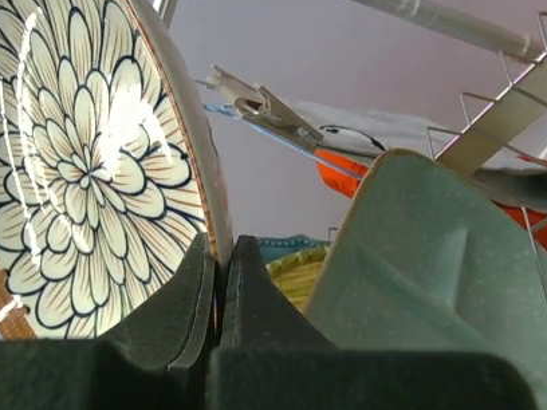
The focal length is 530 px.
depth to the white-and-dark floral plate at pixel (61, 141) ... 21.5 centimeters
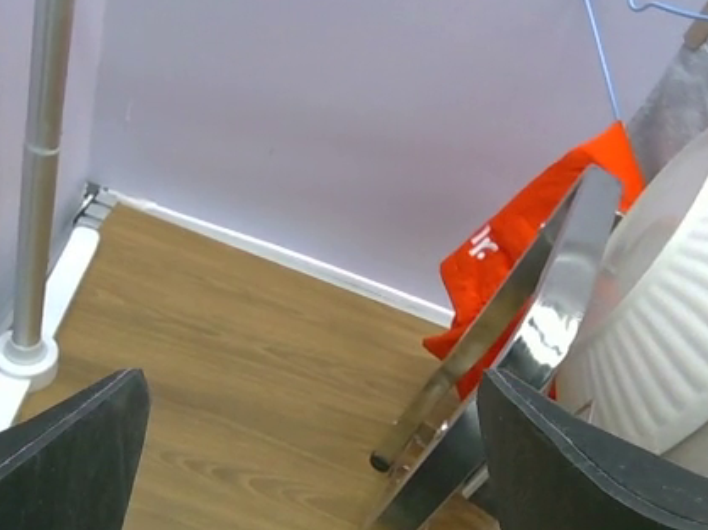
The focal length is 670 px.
depth to the white-poled clothes rail at pixel (48, 112) ... 43.0 centimeters
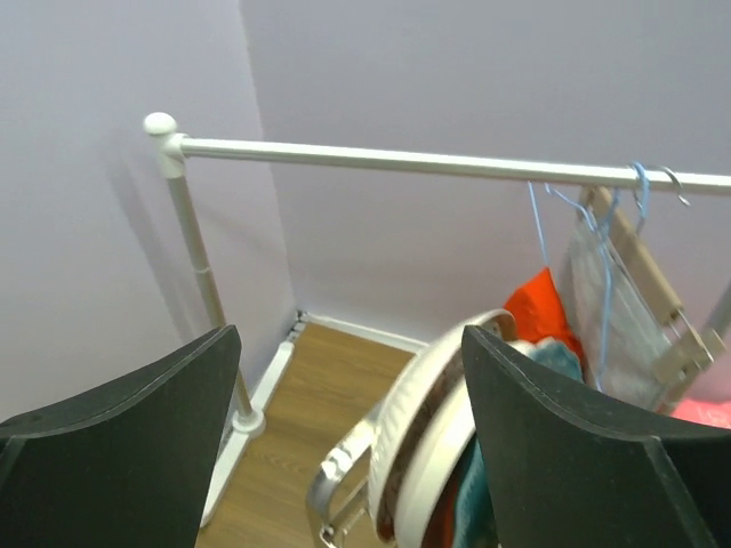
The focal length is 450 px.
depth to the surface at (45, 516) ... 6.3 centimeters
